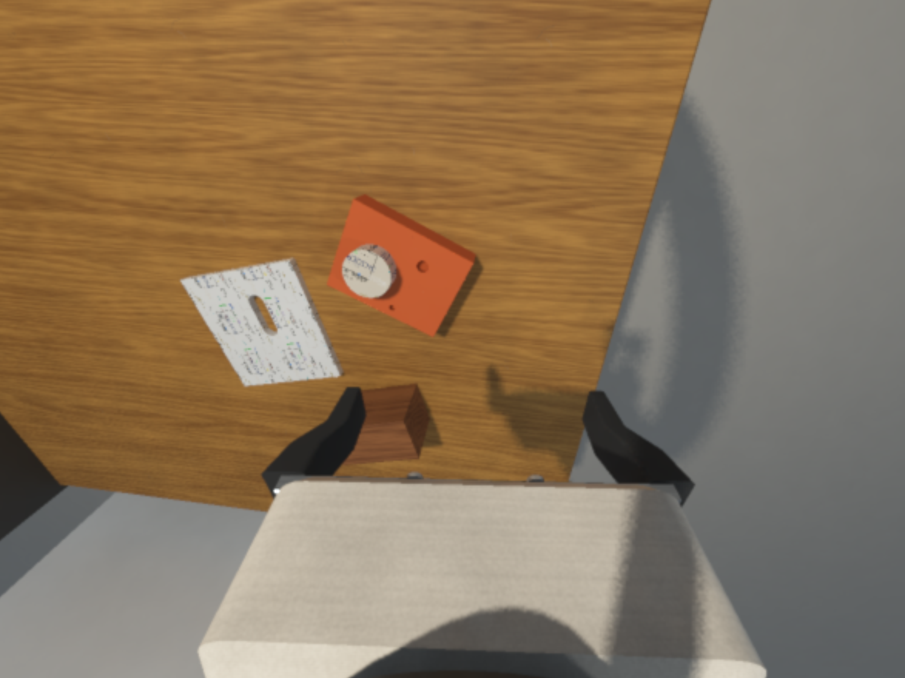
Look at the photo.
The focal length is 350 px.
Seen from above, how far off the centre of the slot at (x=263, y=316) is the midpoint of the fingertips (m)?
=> 0.23 meters
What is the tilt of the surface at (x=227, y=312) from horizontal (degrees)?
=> 2°
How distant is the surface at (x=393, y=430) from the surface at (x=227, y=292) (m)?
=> 0.21 meters
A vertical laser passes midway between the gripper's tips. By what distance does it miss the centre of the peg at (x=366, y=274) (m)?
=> 0.10 meters
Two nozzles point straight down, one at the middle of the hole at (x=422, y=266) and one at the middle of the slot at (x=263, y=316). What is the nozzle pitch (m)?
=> 0.18 meters
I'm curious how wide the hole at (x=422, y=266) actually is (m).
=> 0.01 meters
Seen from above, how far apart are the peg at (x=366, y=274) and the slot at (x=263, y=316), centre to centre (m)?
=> 0.14 meters
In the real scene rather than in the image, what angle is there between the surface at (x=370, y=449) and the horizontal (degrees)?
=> 0°
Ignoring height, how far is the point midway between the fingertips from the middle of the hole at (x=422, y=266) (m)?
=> 0.05 meters
